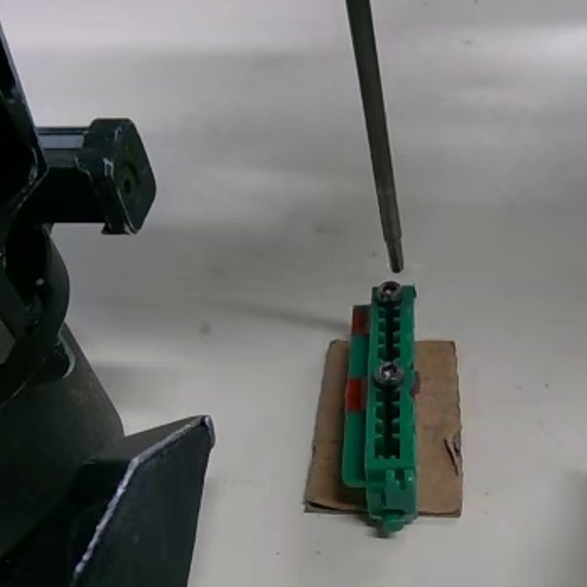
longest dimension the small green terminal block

46 mm.

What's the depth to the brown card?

132 mm.

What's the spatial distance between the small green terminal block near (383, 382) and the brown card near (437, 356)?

23 mm.

